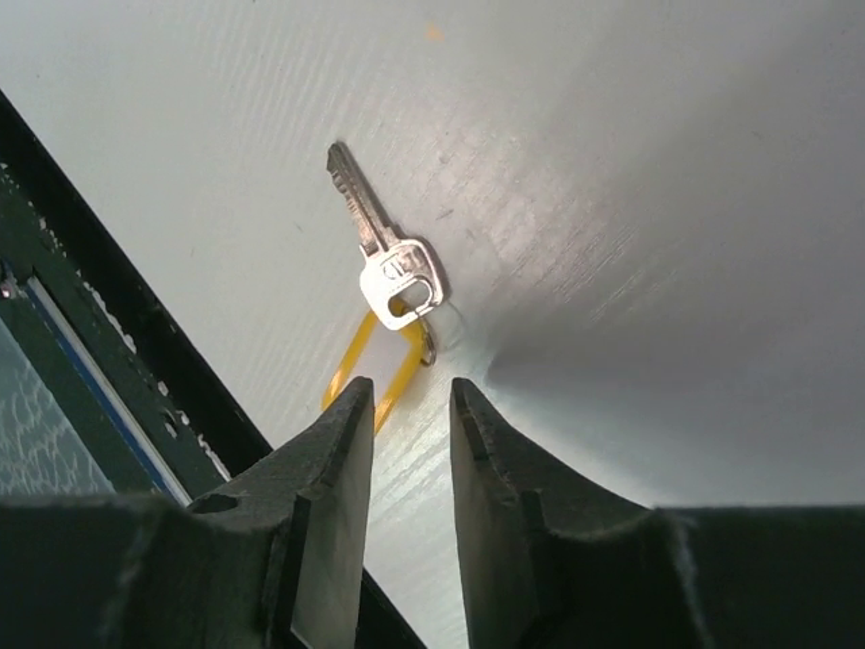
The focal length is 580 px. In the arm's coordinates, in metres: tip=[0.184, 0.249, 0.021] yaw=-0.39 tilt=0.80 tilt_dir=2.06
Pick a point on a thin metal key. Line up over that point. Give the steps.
Thin metal key: pixel (398, 257)
Where the gripper would land: (445, 369)
Error right in the image ≈ -0.015 m
Error up in the image ≈ 0.029 m
Image right, in the arm's axes = (cos(yaw), sin(yaw)) = (cos(-0.39), sin(-0.39)) = (0.925, -0.380)
Image up, in the arm's axes = (-sin(yaw), cos(yaw)) = (0.380, 0.925)
Move = error right × image right + error up × image up = -0.015 × (0.925, -0.380) + 0.029 × (0.380, 0.925) = (-0.003, 0.033) m
Target = tip + move = (0.184, 0.249) + (-0.003, 0.033) = (0.181, 0.282) m
Length of the move = √((-0.003)² + 0.033²) = 0.033 m
Lined up before the move (within 0.02 m)? 0.033 ≥ 0.02, so no
